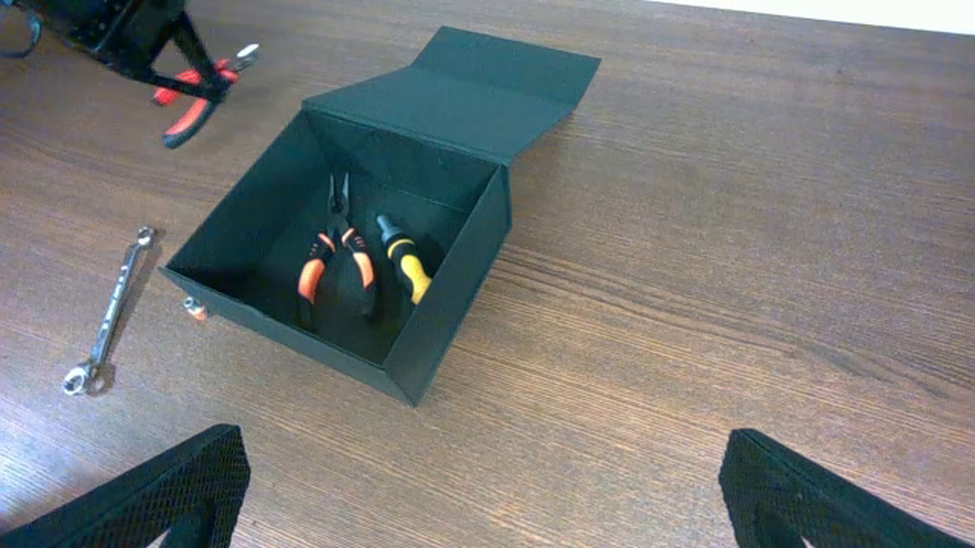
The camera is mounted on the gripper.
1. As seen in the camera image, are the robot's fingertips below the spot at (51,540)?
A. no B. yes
A. no
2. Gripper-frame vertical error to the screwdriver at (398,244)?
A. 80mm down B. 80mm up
A. 80mm down
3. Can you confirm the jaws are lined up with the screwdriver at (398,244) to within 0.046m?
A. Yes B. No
B. No
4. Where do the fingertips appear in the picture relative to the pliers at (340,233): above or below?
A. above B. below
B. below
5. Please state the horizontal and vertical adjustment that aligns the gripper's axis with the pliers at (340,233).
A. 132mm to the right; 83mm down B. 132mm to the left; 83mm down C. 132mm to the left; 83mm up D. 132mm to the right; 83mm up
B. 132mm to the left; 83mm down
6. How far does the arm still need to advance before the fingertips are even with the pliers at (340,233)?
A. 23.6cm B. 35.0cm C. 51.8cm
B. 35.0cm
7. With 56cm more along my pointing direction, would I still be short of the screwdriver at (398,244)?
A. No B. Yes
A. No
